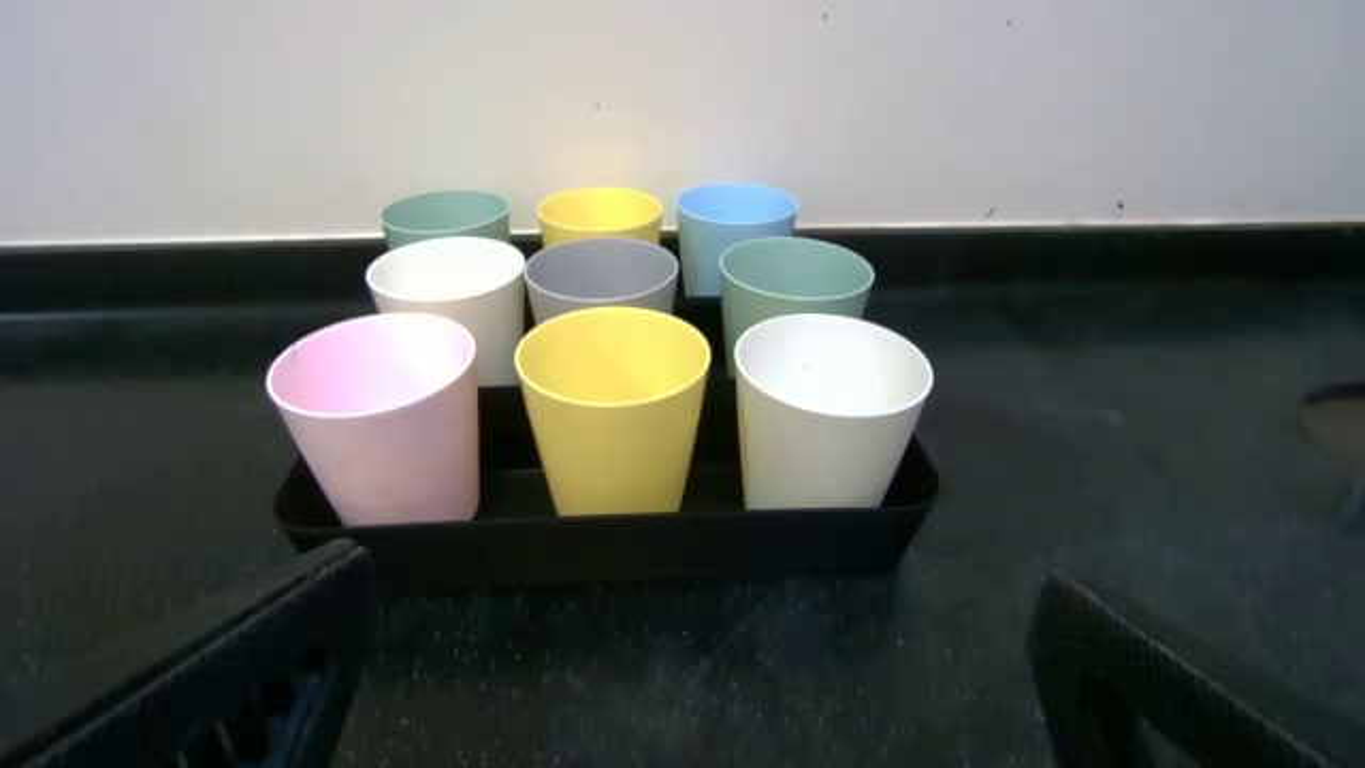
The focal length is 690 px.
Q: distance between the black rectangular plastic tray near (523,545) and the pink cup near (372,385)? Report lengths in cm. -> 9.9
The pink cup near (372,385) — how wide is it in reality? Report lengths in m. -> 0.069
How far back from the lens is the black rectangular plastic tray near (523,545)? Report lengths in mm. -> 263
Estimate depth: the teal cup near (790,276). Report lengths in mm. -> 361
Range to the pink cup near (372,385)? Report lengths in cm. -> 29.5
